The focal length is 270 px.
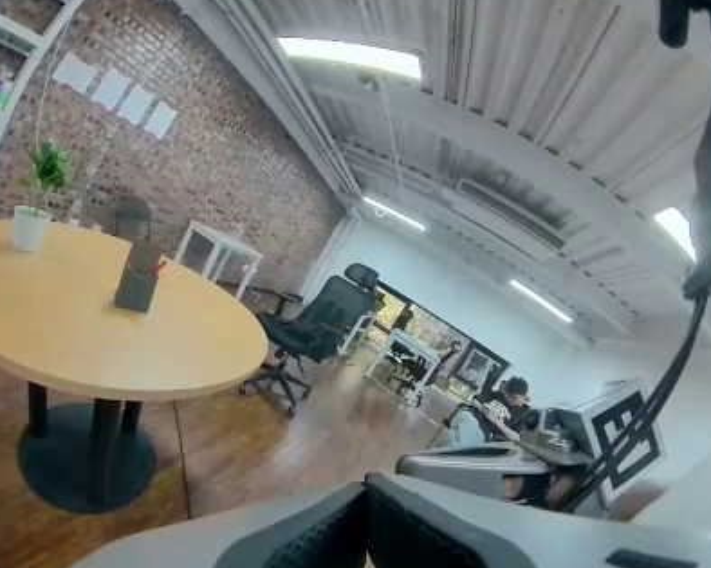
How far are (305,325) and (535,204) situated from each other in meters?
2.87

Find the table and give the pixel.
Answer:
(92, 332)

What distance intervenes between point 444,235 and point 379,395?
128.58 inches

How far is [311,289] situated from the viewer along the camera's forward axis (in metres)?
5.61

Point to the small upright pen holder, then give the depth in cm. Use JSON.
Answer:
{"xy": [139, 274], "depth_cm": 59.8}

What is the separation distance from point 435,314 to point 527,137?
128.83 inches

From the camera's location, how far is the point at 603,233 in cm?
233.8

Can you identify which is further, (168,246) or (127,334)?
(168,246)

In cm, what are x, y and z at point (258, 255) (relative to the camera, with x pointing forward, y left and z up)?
(339.3, 120.7, 38.8)

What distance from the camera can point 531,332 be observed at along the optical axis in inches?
171.20

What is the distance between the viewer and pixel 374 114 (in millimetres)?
3163

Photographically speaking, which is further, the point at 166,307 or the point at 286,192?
the point at 286,192

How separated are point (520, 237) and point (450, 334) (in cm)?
223.2

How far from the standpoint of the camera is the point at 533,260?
356.7 cm

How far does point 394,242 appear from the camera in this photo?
5.22 m

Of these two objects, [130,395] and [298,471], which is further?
[298,471]

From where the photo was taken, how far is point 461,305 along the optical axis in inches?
186.10

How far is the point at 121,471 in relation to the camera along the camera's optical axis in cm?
68.6

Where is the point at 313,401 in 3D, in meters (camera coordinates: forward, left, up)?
(2.112, 0.365, -0.972)
